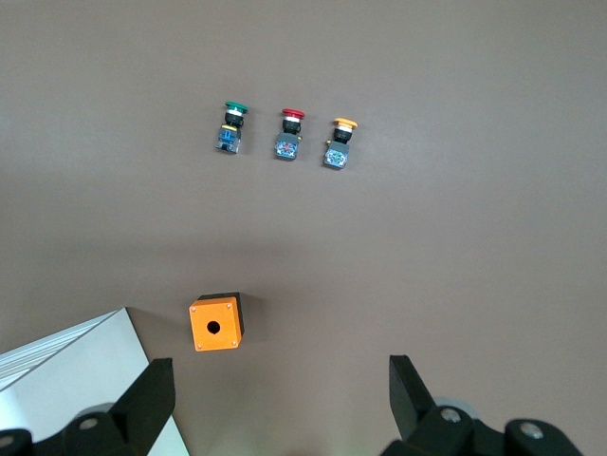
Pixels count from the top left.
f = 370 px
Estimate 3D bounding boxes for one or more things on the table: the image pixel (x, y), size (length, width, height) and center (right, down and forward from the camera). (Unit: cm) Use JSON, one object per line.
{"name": "small toy figure", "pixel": [229, 139], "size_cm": [7.8, 3.5, 3.7], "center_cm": [-11.6, -16.5, 60.8]}
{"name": "orange and black box", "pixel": [216, 320], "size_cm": [8.6, 8.0, 6.4], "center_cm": [-14.3, 15.5, 63.3]}
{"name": "small toy figure", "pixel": [287, 142], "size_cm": [7.9, 3.6, 2.7], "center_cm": [-2.2, -15.5, 61.2]}
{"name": "small toy figure", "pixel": [336, 156], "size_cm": [8.0, 3.8, 2.9], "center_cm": [6.0, -13.9, 61.2]}

